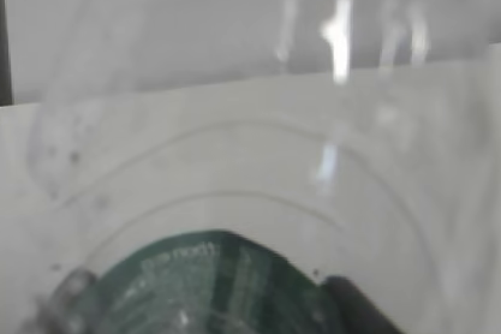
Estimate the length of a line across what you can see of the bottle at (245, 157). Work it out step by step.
Real size: about 21.4 cm
Endpoints: (33, 126), (494, 195)
Apparent size = sqrt((494 - 33)^2 + (195 - 126)^2) = 466 px
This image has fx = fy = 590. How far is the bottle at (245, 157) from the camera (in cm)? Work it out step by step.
Distance from the camera = focal length * real size / apparent size = 590 * 21.4 / 466 = 27.1 cm
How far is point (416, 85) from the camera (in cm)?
35.5
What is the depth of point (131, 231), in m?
0.228
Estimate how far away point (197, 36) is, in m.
0.315
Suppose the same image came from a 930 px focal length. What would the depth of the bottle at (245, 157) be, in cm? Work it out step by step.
Distance from the camera = focal length * real size / apparent size = 930 * 21.4 / 466 = 42.7 cm
